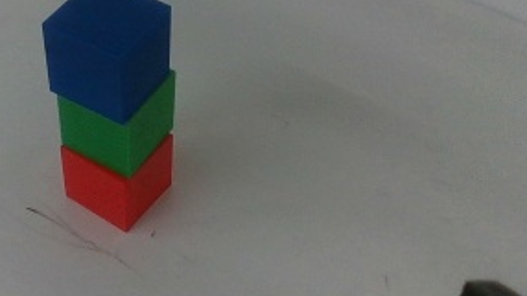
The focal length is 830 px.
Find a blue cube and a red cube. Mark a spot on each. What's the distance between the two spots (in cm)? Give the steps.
Blue cube: at (105, 32), depth ≈ 43.1 cm
Red cube: at (117, 197), depth ≈ 51.1 cm
Offset in the image plane ≈ 9.4 cm
Depth offset = 51.1 - 43.1 = 8.0 cm
Straight-line distance = sqrt(offset in the image plane^2 + depth offset^2) = sqrt(9.4^2 + 8.0^2) = 12.3 cm
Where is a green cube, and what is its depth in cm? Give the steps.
Location: (117, 144)
Opposite edges: (63, 144), (172, 119)
Apparent size = sqrt((172 - 63)^2 + (144 - 119)^2) = 112 px
Physical size ≈ 6.8 cm
Distance = focal length * physical size / apparent size = 830 * 6.8 / 112 = 50.4 cm
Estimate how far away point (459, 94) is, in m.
0.616
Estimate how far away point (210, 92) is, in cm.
61.5
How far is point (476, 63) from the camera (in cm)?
64.0
